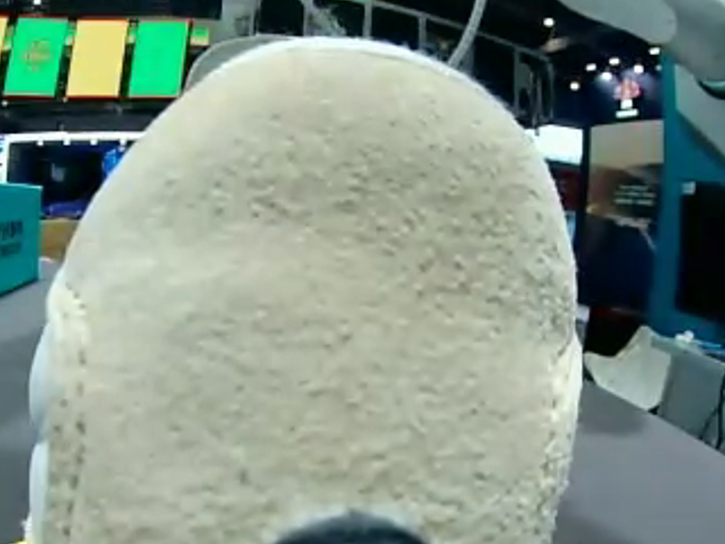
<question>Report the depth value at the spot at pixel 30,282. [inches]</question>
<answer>22.1</answer>
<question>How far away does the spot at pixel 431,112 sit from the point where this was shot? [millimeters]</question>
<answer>62</answer>
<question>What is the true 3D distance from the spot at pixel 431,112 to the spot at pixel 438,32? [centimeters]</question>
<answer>277.0</answer>
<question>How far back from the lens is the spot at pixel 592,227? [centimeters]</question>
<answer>370.1</answer>
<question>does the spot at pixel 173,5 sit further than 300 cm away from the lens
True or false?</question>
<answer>True.</answer>
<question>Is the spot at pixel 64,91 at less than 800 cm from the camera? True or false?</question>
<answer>True.</answer>
